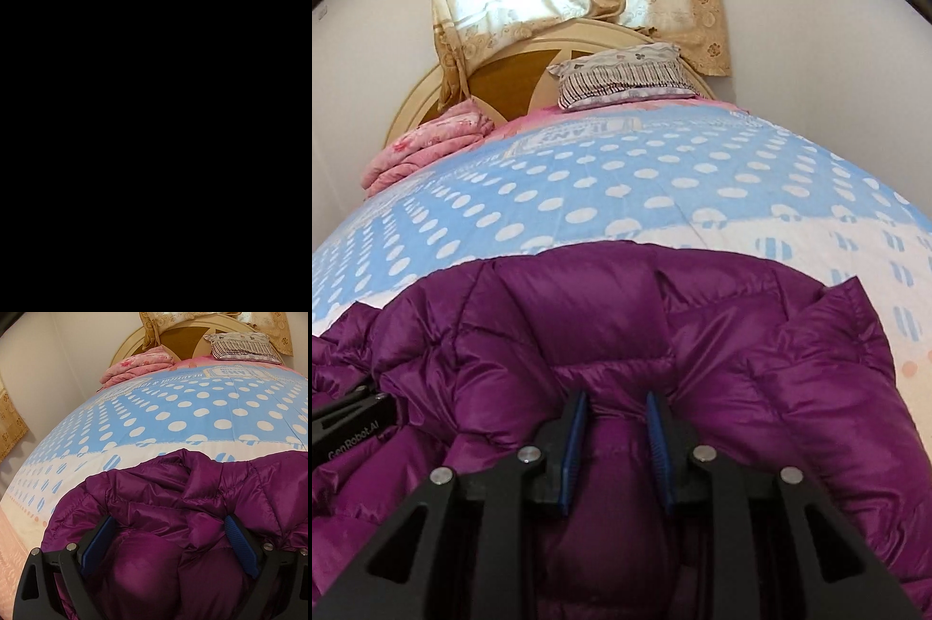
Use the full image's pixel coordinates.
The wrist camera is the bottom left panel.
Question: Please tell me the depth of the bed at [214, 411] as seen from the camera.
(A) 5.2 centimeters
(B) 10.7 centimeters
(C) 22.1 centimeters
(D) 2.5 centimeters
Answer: C

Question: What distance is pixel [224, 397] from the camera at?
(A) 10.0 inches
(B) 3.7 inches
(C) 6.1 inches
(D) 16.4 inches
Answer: A

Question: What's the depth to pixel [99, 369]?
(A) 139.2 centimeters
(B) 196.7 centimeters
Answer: A

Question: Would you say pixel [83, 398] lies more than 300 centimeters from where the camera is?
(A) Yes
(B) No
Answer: B

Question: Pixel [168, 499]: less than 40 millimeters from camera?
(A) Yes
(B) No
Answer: B

